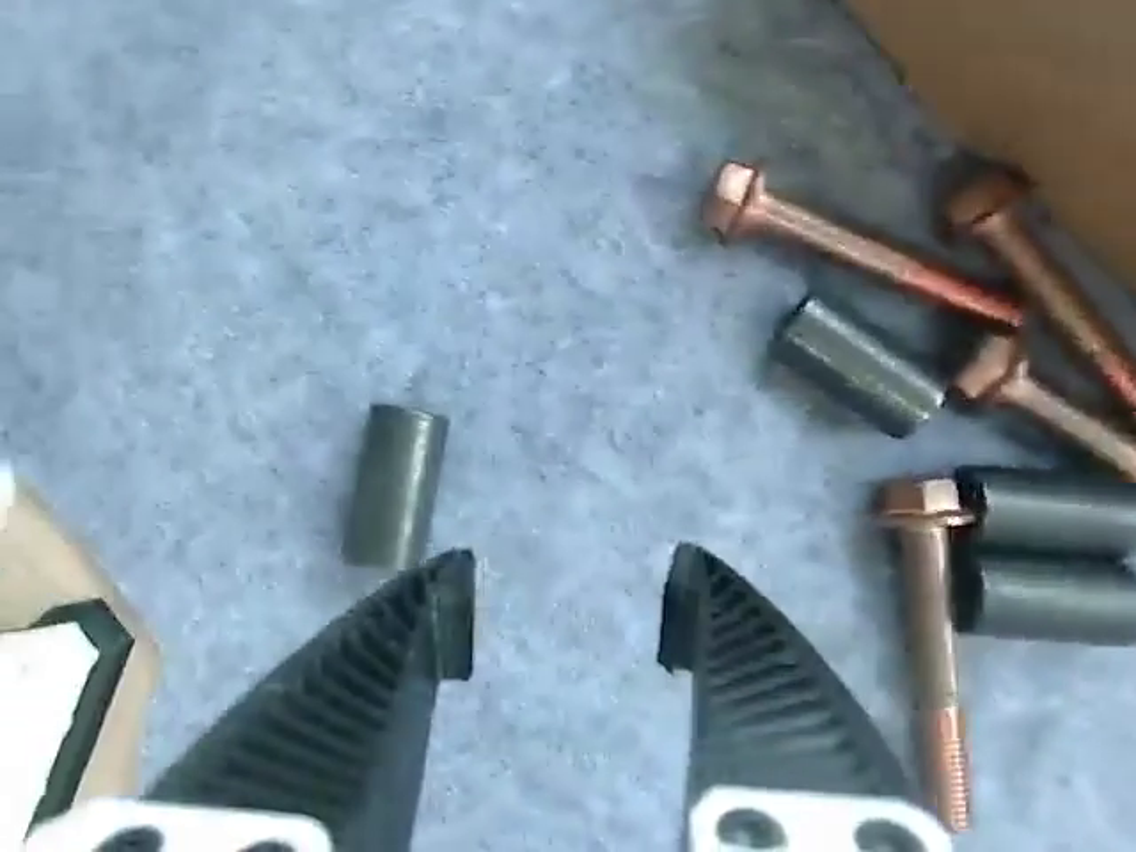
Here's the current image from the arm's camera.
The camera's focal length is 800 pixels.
**Please estimate the real-world length of the lone dark sleeve, taking its longest visible dimension.
A: 2.5 inches
B: 0.8 inches
C: 4.4 inches
D: 1.4 inches**
D

**Depth to the lone dark sleeve, please.
A: 7.0 inches
B: 15.3 inches**
A

**width of the lone dark sleeve?**
0.7 inches

